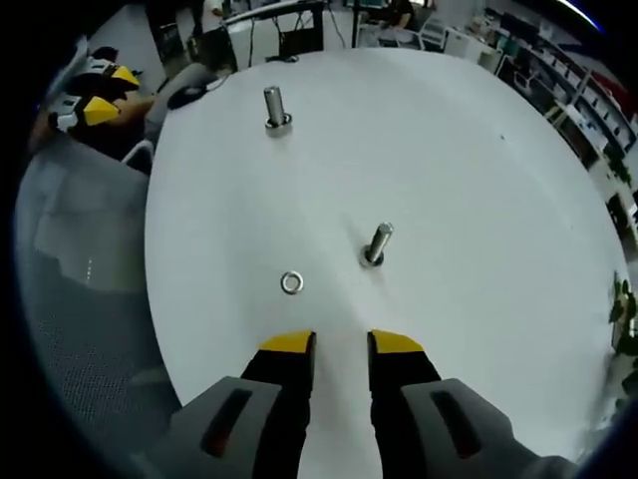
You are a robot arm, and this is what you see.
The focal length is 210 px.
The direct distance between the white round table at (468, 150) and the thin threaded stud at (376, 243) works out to 232 mm.
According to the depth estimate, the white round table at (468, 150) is 238 mm from the camera.
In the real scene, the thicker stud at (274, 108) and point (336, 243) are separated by 176 mm, point to point.
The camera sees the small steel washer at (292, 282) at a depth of 166 mm.
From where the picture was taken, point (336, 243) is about 180 mm away.
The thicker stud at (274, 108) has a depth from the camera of 208 mm.
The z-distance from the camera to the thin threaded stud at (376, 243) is 136 mm.
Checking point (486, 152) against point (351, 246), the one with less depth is point (351, 246).
